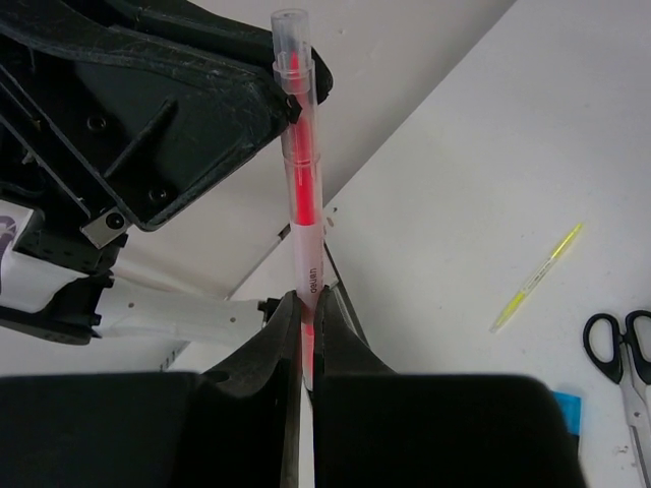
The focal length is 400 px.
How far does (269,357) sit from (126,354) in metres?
1.023

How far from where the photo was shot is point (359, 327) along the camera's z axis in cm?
58.9

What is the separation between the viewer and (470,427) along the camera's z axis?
31 mm

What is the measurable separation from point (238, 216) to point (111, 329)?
36.5cm

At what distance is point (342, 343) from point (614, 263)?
0.396m

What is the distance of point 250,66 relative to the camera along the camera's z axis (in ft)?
0.294

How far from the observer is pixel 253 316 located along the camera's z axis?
1.624 feet

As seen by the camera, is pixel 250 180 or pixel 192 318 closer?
pixel 192 318

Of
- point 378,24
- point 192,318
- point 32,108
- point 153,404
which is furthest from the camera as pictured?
point 378,24

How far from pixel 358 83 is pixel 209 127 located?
24.50 inches

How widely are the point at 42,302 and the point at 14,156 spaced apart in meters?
0.248

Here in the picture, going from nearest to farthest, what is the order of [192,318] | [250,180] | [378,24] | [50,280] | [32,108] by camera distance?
[32,108]
[50,280]
[192,318]
[378,24]
[250,180]

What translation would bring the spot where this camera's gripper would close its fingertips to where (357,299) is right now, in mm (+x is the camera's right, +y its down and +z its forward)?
(51, 61, 466)

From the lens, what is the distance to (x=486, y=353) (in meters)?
0.439

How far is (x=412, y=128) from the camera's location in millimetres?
671

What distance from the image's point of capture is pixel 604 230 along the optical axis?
15.68 inches

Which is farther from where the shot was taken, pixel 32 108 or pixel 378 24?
pixel 378 24

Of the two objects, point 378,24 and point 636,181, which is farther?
point 378,24

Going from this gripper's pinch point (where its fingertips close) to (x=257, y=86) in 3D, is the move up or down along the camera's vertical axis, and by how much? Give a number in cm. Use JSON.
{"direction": "up", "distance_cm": 5.4}

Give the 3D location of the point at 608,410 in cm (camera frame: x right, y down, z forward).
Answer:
(24.3, 14.1, 34.2)

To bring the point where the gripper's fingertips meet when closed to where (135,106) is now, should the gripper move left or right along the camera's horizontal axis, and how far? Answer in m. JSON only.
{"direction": "left", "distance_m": 0.052}

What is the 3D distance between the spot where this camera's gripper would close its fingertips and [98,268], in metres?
0.202

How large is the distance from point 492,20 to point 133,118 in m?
0.710

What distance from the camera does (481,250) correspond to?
0.491 metres

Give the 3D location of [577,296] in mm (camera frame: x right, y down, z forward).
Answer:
(247, 49, 394)

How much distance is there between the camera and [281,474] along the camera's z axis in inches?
2.68

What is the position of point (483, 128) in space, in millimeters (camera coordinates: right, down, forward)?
(219, -166, 559)
